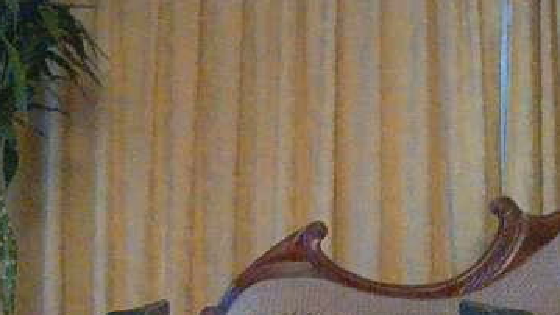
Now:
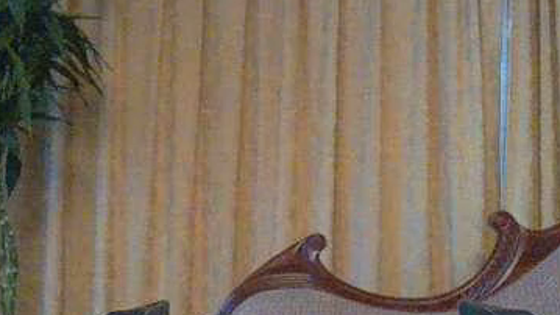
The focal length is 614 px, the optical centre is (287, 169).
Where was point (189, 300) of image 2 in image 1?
[190, 290]
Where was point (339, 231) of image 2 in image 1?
[339, 219]
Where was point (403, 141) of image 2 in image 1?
[403, 128]
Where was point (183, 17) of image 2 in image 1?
[179, 5]
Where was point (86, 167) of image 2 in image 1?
[84, 158]
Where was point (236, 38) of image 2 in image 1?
[233, 25]
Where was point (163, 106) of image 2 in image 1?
[160, 96]
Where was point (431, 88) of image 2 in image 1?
[431, 74]
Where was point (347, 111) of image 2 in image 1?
[346, 98]
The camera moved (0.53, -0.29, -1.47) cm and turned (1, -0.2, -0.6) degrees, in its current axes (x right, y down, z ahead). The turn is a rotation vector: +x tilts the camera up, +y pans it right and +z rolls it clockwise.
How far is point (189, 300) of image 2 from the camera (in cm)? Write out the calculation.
Match in image 1: (190, 290)
Lens distortion: small
With the camera's turn undone = (190, 290) rotated by (-1, 0.2, 0.6) degrees = (191, 300)
Shift in x = 191 - 189 = 2 px, too small to triangulate
Depth ≈ 238.3 cm
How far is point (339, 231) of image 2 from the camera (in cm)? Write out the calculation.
Match in image 1: (339, 219)
Lens distortion: small
With the camera's turn undone = (339, 219) rotated by (-1, 0.2, 0.6) degrees = (341, 230)
Shift in x = 341 - 339 = 2 px, too small to triangulate
Depth ≈ 235.9 cm
